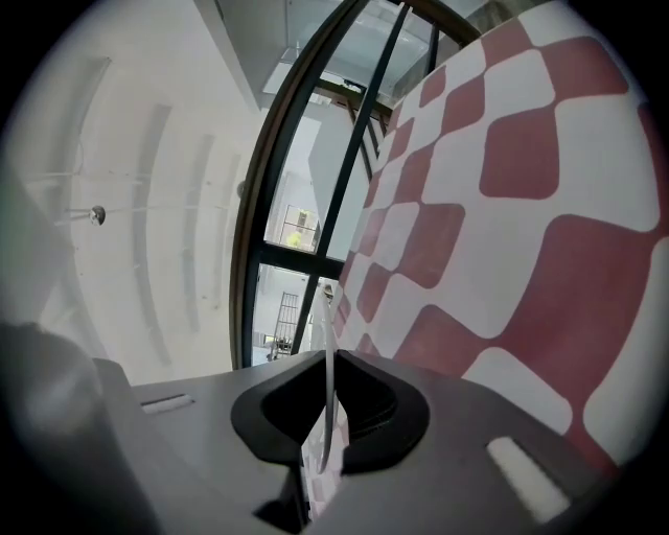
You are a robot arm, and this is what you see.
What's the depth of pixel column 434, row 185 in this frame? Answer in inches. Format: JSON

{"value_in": 5.7}

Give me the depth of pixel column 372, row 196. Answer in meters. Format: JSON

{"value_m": 0.295}

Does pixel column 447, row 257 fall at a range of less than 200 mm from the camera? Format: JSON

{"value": true}

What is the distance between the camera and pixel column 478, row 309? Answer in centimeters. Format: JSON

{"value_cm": 8.5}

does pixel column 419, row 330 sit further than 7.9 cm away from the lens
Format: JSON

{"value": true}

